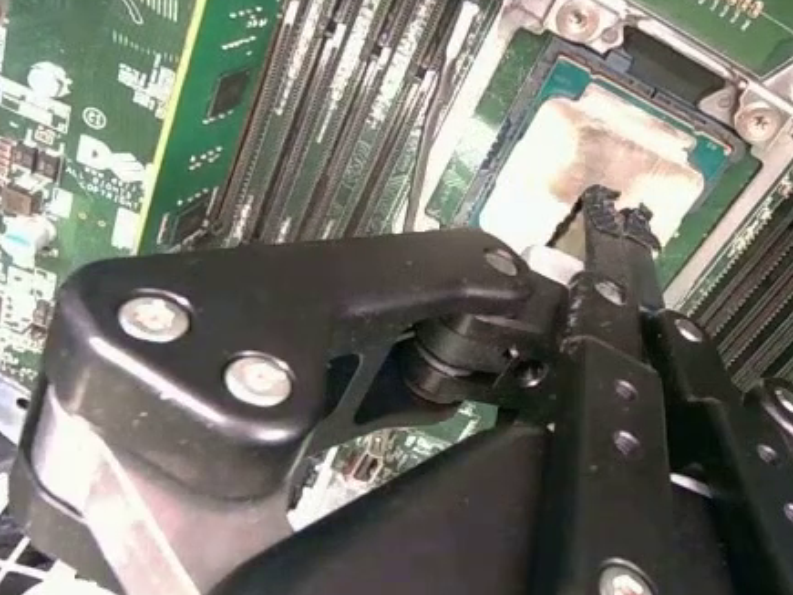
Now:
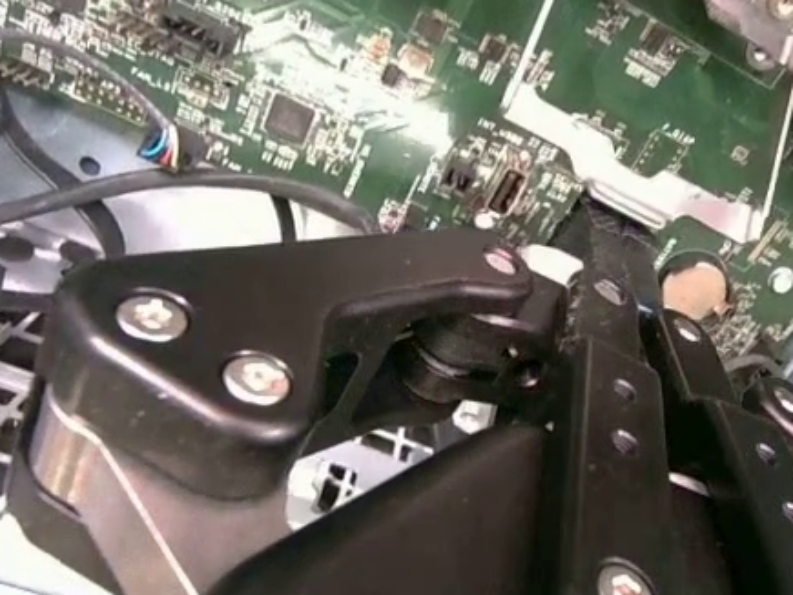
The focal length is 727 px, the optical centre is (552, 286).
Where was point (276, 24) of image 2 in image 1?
hidden
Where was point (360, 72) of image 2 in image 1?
hidden
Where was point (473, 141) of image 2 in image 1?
hidden
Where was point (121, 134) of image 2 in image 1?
hidden
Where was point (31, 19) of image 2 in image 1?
out of view
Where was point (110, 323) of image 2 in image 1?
on the gripper
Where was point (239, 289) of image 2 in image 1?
on the gripper
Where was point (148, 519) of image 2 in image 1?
on the gripper
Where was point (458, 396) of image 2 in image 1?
on the gripper
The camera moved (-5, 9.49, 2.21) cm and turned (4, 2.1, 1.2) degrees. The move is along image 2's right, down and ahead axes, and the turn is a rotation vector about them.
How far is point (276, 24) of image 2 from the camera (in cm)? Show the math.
Same point in image 1: hidden, so can't triangulate
Estimated depth ~ 17.7 cm
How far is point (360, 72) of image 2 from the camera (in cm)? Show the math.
Same point in image 1: hidden, so can't triangulate
Estimated depth ~ 18.4 cm
